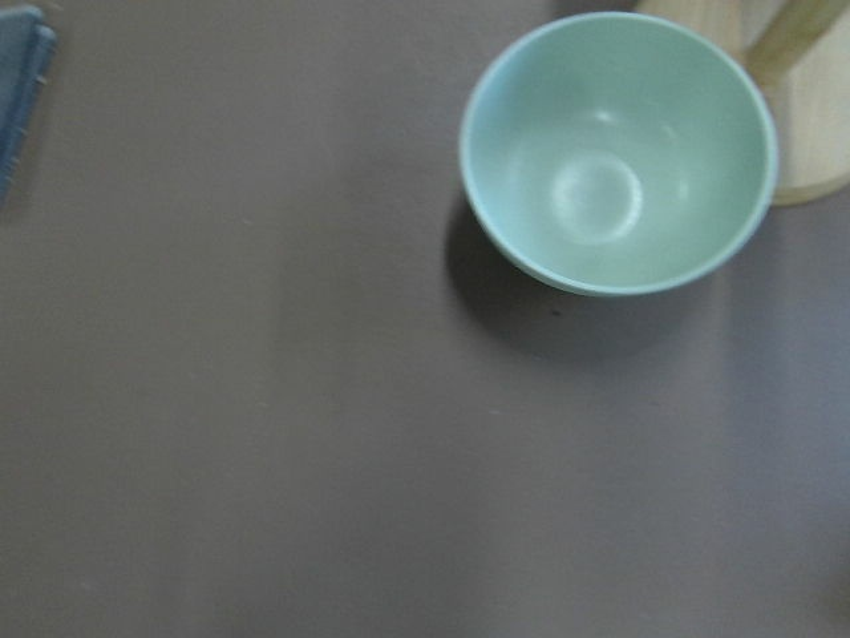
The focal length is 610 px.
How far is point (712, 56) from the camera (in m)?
0.25
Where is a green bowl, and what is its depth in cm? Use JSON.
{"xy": [618, 138], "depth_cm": 28.8}
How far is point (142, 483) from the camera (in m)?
0.28
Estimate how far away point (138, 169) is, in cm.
32.1
